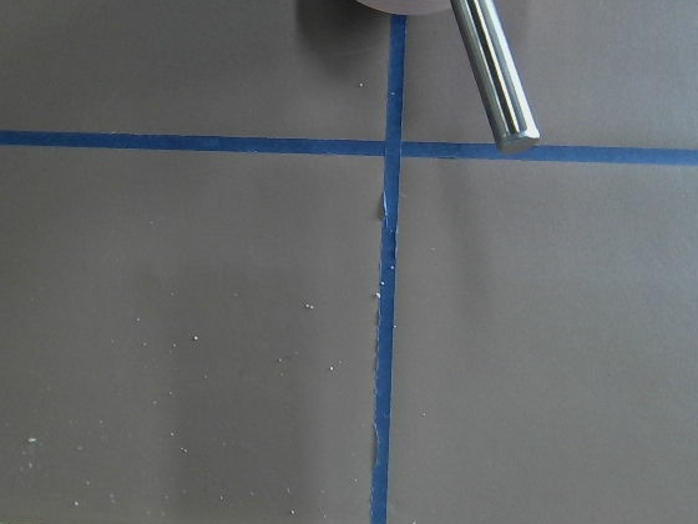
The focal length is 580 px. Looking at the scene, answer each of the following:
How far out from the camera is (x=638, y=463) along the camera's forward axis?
36.5 cm

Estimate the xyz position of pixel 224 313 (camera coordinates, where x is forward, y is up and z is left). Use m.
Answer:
(0.376, -0.034, 0.081)

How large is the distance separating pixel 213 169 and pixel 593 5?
10.49 inches

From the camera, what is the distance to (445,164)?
0.371m

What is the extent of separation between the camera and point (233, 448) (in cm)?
37.5

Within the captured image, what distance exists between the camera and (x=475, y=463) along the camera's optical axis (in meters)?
0.369

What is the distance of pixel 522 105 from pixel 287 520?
287mm

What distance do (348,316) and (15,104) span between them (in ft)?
0.878

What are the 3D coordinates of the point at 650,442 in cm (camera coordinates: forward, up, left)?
(36.5, -11.1, -18.6)

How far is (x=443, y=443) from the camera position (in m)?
0.369

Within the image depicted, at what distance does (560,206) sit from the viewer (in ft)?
1.208

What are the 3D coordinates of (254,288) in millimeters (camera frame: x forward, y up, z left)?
(375, -17, 61)

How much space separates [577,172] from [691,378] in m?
0.145

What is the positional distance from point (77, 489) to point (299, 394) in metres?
0.160

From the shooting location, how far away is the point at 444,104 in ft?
1.219

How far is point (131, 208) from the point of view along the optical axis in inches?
14.90

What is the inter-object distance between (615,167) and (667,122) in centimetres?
4.3

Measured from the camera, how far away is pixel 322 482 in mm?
372
